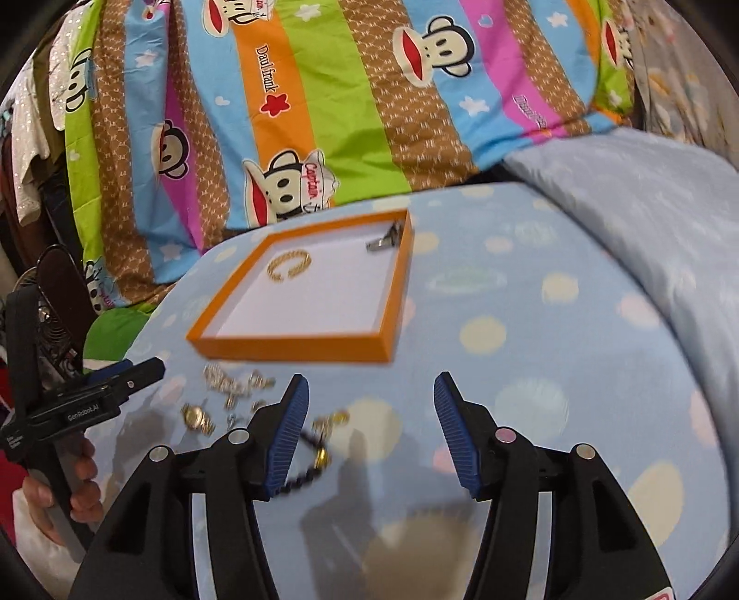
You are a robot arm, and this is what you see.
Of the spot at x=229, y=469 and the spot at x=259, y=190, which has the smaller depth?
the spot at x=229, y=469

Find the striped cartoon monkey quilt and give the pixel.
x=324, y=116

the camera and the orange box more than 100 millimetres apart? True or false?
true

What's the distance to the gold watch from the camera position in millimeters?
199 millimetres

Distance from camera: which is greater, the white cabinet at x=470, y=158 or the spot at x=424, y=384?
white cabinet not visible

